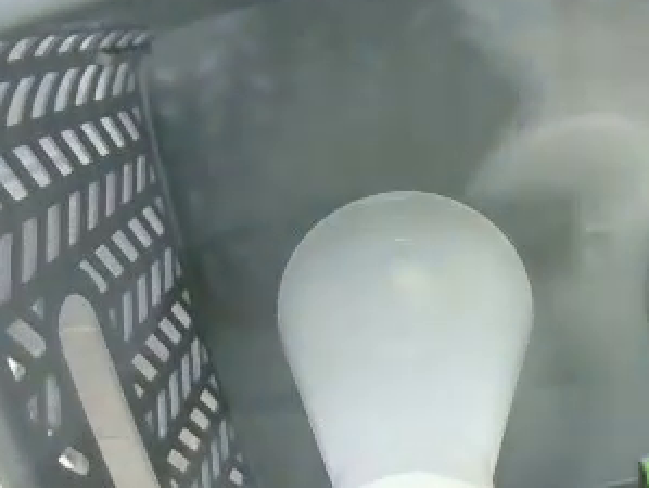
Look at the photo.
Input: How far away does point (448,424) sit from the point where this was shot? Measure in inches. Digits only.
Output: 6.5
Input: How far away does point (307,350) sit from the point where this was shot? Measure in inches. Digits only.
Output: 8.7
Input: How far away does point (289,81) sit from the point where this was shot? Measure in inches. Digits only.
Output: 9.9
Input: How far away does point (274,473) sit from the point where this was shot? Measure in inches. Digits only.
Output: 11.6
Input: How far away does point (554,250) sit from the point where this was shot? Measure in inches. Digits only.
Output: 10.2
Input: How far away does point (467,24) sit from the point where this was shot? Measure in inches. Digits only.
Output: 9.4
